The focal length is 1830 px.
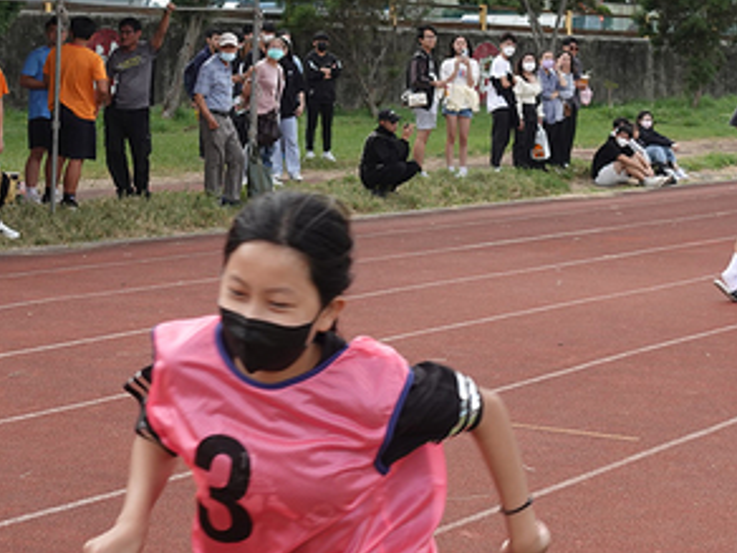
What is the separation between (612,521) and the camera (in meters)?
6.87

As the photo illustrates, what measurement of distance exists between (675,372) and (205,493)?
719 cm

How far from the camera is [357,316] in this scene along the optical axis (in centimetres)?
1221

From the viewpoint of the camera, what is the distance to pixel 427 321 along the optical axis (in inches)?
472

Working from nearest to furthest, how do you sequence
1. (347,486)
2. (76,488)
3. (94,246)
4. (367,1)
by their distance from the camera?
1. (347,486)
2. (76,488)
3. (94,246)
4. (367,1)

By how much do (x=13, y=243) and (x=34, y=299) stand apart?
345 centimetres

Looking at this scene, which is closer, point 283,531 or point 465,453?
point 283,531

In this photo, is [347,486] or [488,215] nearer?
[347,486]

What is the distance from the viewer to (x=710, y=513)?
6.97 m

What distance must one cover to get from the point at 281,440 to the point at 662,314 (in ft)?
31.4

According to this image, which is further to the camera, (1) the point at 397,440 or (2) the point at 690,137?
(2) the point at 690,137

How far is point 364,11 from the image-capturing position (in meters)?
34.3

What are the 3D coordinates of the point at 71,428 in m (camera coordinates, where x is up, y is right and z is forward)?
(-0.70, -1.37, 8.54)

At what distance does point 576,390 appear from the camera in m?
9.56

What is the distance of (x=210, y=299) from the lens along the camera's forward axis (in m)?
13.1

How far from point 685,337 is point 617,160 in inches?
538

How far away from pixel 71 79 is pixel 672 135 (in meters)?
20.3

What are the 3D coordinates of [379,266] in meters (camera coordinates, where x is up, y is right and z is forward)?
(0.08, 0.09, 15.14)

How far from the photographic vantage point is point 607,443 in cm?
823

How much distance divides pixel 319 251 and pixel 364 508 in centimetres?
47

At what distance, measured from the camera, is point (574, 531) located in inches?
264

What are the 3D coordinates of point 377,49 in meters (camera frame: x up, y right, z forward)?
(4.33, 0.17, 35.08)

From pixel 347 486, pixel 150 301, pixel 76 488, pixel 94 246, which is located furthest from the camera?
pixel 94 246
